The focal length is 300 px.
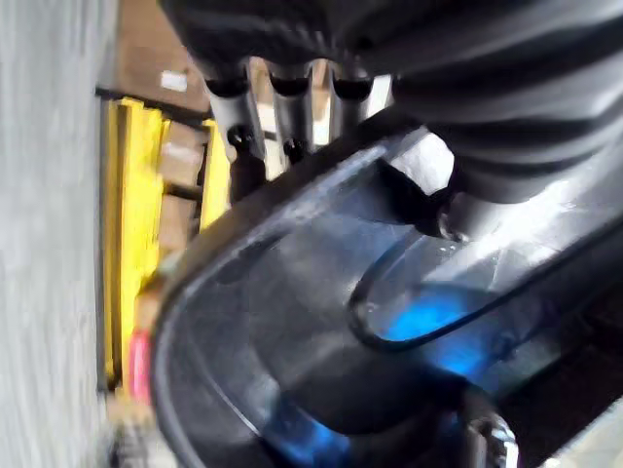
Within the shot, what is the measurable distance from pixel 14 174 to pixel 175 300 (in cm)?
129.8

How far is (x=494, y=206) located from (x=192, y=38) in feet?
0.355

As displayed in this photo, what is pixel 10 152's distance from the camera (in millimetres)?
934

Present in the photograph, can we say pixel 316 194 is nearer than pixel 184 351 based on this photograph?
Yes

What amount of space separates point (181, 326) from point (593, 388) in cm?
26.0

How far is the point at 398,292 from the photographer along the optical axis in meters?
0.189

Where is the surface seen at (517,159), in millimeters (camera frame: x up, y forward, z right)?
(22, 71, 46)

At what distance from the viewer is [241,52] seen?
79 mm

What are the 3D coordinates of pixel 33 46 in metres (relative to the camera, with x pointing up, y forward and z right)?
(0.655, 0.937, -0.911)

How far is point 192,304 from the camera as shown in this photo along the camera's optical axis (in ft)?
0.417

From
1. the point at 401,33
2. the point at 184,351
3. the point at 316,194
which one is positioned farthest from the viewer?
the point at 184,351

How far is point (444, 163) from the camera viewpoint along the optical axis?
0.514ft

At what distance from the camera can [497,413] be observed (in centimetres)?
19.0

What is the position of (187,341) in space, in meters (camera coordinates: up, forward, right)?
(-0.040, 0.135, -0.059)

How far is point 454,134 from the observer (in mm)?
73

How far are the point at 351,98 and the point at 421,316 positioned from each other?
0.137 m

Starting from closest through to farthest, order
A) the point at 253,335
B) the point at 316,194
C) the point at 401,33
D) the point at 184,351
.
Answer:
the point at 401,33 < the point at 316,194 < the point at 184,351 < the point at 253,335

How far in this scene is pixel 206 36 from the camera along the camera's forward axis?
73 millimetres

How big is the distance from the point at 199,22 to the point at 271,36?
17 mm

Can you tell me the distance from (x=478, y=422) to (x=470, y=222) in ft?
0.405

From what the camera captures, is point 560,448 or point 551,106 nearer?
point 551,106

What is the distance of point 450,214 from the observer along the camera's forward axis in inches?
5.26
